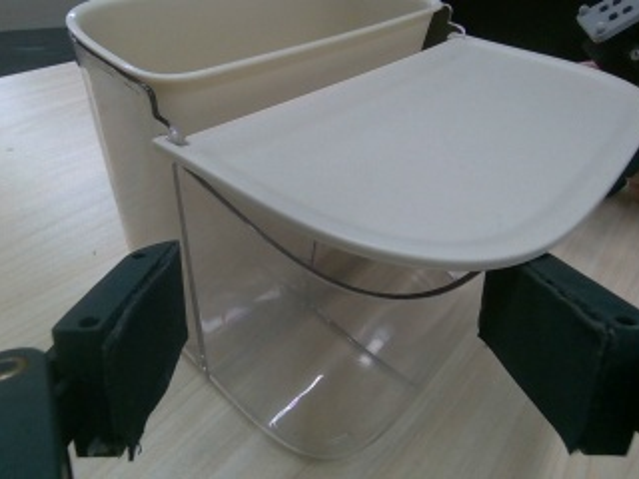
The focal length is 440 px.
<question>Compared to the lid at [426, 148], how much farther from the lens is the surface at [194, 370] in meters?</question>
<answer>0.087 m.</answer>
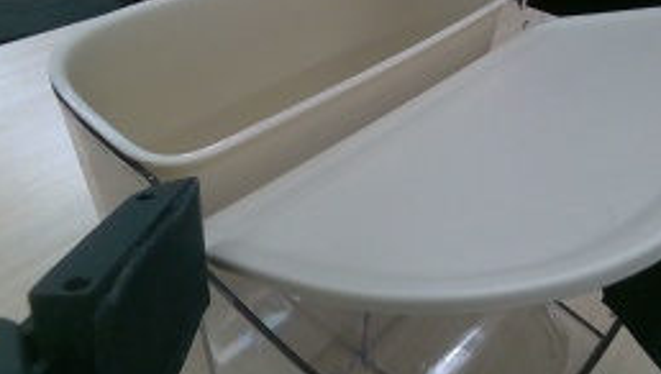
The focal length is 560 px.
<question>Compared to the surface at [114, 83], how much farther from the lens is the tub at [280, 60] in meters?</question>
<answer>0.049 m.</answer>
